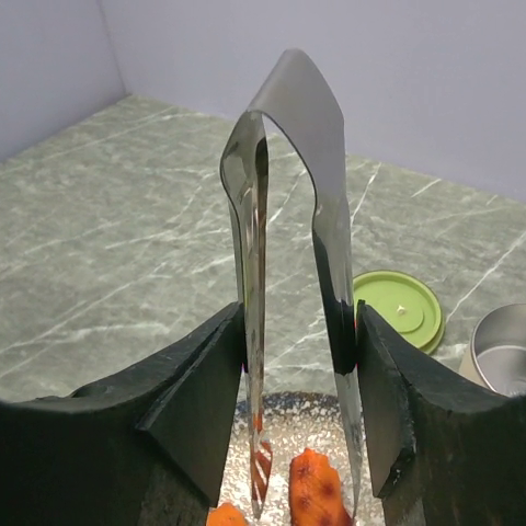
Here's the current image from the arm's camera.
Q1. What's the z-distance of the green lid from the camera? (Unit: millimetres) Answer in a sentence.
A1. Along the camera's viewing axis, the green lid is 450 millimeters out.

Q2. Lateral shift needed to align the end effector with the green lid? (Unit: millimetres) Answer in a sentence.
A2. I need to move sideways to line up with the green lid, and the move is 95 millimeters to the right.

